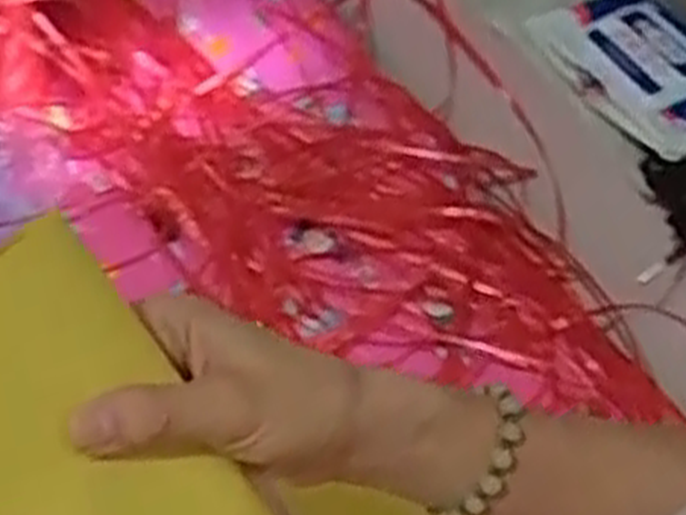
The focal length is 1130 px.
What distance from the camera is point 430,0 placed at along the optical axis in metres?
0.894

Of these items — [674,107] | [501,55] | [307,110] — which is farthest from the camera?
[307,110]

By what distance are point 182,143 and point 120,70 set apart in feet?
0.276

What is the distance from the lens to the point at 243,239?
80.5cm

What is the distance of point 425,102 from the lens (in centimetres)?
89.5

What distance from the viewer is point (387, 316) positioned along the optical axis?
803 mm

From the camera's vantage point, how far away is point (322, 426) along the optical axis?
16.01 inches

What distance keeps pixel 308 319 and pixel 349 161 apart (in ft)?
0.465

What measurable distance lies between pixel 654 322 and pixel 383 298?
186mm

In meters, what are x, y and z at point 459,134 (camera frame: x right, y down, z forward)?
(0.089, -0.095, 0.872)

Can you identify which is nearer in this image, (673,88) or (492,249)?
(673,88)

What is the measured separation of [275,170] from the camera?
0.851 m

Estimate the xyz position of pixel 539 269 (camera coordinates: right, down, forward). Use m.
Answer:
(0.143, 0.009, 0.829)

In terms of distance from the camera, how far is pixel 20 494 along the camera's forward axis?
0.394 m

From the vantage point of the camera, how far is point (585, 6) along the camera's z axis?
80.2 centimetres

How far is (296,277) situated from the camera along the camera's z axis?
2.698 ft

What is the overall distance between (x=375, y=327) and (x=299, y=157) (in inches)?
5.99

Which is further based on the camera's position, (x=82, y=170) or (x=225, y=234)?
(x=82, y=170)

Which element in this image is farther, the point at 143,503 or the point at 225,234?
the point at 225,234

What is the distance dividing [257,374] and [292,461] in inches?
1.39

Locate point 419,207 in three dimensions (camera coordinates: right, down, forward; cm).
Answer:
(5.8, -3.8, 86.3)

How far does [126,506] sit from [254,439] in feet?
0.218

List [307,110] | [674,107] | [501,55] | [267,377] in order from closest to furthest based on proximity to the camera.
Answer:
1. [267,377]
2. [674,107]
3. [501,55]
4. [307,110]
